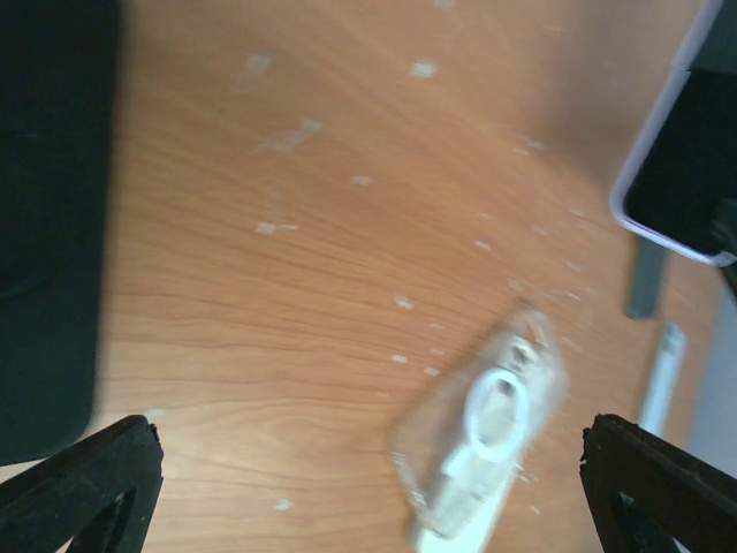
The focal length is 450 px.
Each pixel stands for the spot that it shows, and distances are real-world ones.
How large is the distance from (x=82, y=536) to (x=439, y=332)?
0.21 m

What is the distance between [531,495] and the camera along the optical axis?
0.37m

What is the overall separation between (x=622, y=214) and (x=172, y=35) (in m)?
0.24

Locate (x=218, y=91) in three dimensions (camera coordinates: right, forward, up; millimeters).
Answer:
(-54, 166, 69)

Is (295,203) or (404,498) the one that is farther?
(404,498)

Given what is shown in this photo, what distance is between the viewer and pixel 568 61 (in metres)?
0.32

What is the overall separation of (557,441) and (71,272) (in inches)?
15.14

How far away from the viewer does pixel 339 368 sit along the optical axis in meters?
0.22

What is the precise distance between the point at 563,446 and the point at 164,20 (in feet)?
1.37

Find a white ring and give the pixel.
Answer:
(489, 432)

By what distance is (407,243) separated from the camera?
0.784ft

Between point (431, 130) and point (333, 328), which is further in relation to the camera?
point (431, 130)

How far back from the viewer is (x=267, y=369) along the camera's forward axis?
0.638 ft

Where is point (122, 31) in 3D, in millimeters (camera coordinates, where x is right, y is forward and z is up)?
(-78, 144, 80)

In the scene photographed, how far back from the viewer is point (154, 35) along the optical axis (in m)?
0.15

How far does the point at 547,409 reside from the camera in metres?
0.34

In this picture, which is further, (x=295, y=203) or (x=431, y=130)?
(x=431, y=130)

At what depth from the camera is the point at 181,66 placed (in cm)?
15.7

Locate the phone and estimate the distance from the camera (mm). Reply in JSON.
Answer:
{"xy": [679, 173], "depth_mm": 250}
